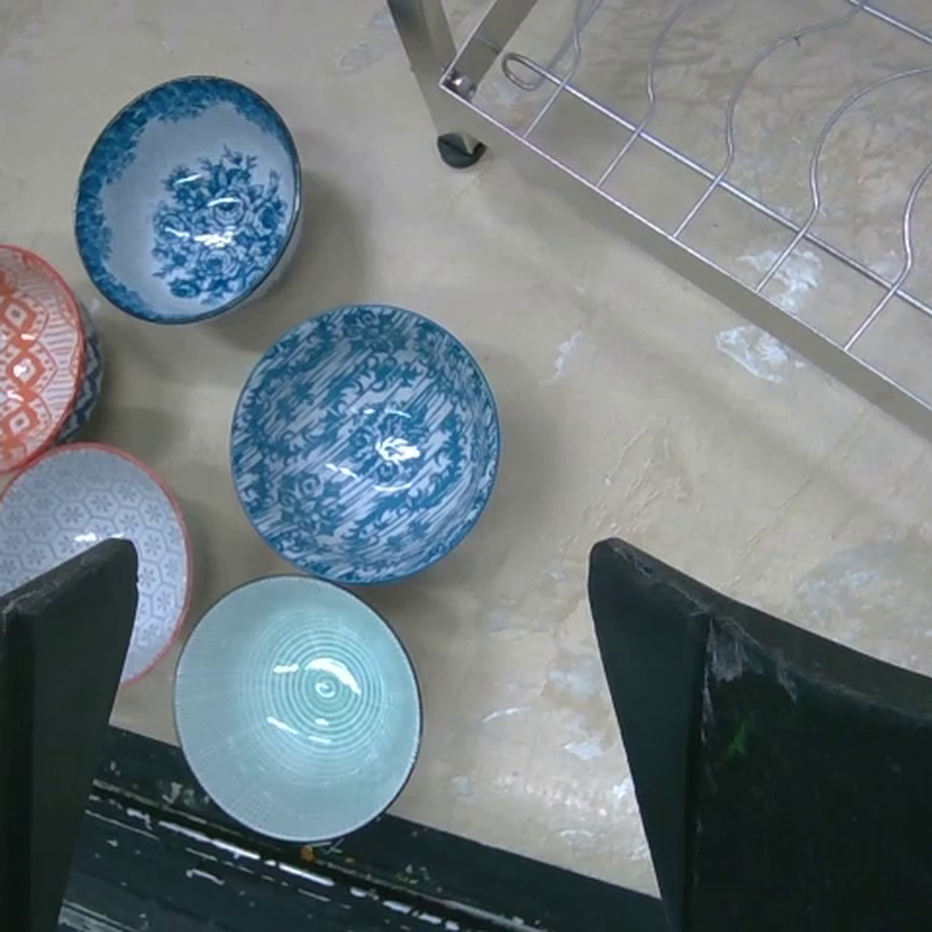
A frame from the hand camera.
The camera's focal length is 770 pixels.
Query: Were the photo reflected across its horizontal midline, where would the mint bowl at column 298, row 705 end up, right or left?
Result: left
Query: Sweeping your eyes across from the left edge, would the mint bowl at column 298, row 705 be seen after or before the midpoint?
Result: before
